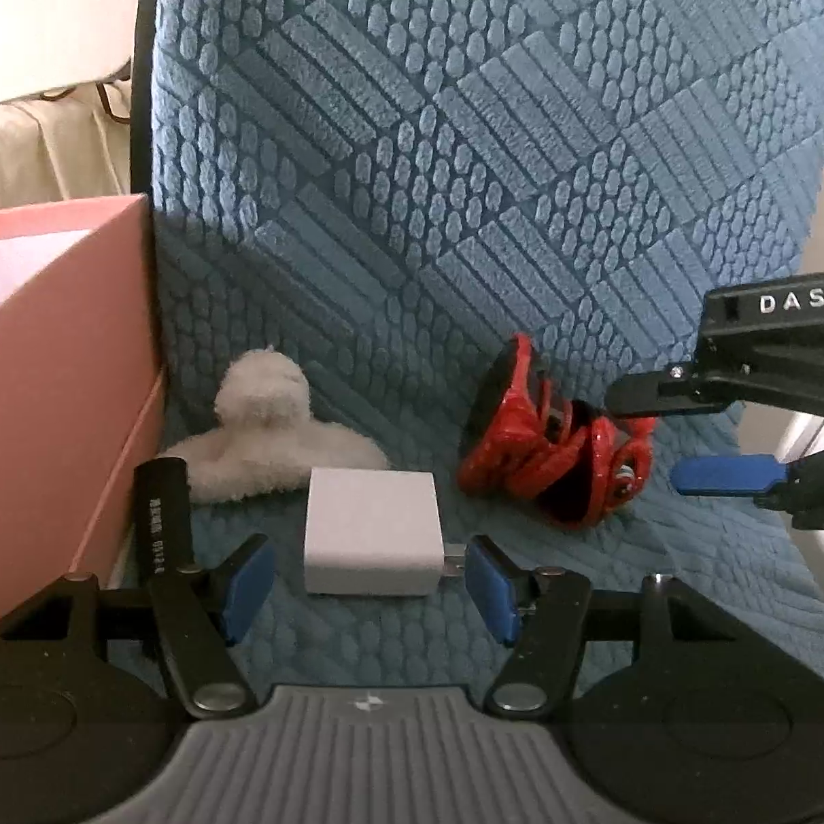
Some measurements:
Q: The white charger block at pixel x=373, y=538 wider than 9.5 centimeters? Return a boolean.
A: false
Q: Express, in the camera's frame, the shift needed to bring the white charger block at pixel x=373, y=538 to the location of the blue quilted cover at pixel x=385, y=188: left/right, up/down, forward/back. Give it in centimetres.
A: 0.5 centimeters to the right, then 14.1 centimeters up, then 1.3 centimeters forward
